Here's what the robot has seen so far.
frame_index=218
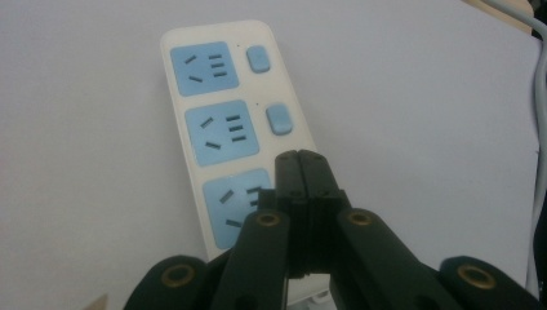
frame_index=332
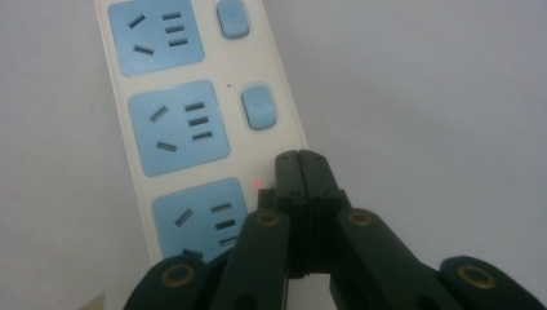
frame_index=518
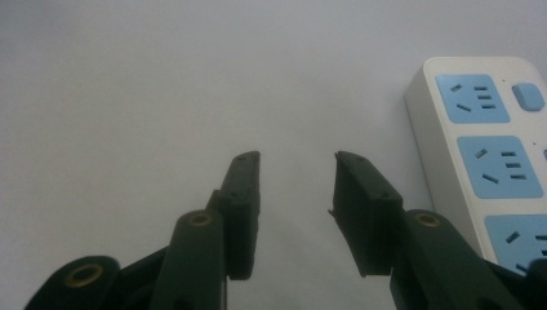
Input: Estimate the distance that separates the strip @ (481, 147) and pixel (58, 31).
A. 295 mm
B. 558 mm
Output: A
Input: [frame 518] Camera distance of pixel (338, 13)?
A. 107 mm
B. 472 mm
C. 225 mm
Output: C
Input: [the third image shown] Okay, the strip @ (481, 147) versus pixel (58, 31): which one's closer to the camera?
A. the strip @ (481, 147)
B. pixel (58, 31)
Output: A
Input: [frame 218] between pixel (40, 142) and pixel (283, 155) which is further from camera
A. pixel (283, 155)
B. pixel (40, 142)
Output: B
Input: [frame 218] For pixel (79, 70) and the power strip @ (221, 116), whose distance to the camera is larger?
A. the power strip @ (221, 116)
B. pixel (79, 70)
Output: B
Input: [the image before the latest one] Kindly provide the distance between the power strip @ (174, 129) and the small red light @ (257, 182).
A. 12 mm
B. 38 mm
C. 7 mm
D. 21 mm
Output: B
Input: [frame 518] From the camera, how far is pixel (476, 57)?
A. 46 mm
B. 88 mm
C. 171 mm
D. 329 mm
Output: C
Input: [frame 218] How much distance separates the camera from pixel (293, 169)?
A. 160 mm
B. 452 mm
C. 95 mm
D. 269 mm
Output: C
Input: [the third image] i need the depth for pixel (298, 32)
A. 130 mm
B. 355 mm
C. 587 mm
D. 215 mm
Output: D
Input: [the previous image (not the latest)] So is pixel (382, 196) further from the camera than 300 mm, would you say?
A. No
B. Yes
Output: A
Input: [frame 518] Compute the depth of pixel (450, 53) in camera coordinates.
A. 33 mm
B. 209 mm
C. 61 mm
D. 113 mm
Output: B
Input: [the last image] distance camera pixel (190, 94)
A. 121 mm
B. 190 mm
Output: B
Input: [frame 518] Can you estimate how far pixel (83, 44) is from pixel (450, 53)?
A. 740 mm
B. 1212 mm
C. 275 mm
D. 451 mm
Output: C
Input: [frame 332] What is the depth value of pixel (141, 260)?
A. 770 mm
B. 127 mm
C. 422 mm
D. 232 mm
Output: B
